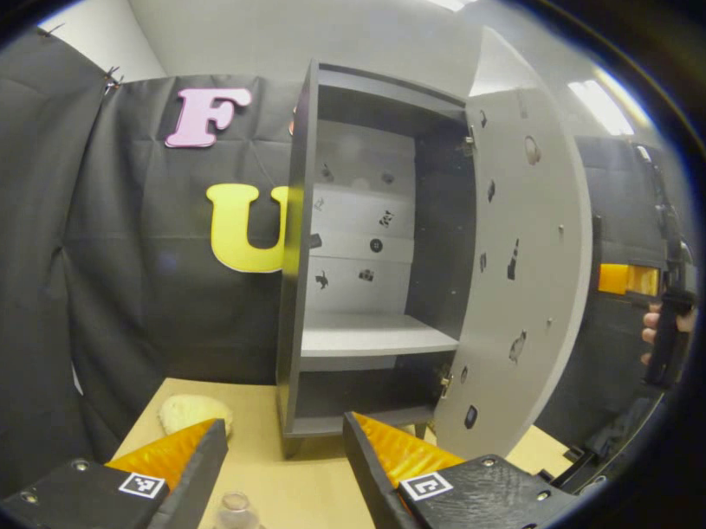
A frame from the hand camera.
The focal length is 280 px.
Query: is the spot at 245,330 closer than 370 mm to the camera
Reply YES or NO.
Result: NO
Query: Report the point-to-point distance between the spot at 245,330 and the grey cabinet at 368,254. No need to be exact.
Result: Roughly 483 mm
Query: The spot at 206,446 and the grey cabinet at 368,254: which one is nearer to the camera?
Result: The spot at 206,446
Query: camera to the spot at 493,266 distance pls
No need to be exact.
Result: Roughly 511 mm
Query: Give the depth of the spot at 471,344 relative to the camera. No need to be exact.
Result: Roughly 538 mm
